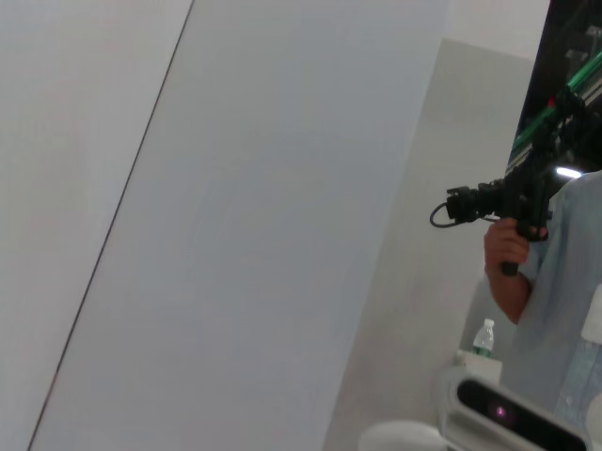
greater camera distance (the spot at pixel (425, 307), the spot at pixel (299, 216)) ... The spot at pixel (425, 307).
3D dist the spot at pixel (274, 186) to the spot at pixel (252, 354) ... 0.243 m.
spatial distance the spot at pixel (261, 297) to the spot at pixel (485, 368) ... 1.152 m.
depth of the spot at pixel (274, 186) ... 0.830 m.
the spot at pixel (219, 190) z-depth ... 0.820 m.
distance camera to the spot at pixel (485, 368) ... 1.735 m.
the spot at pixel (252, 354) depth from viewpoint ... 0.815 m.
the spot at pixel (261, 297) depth ... 0.821 m.
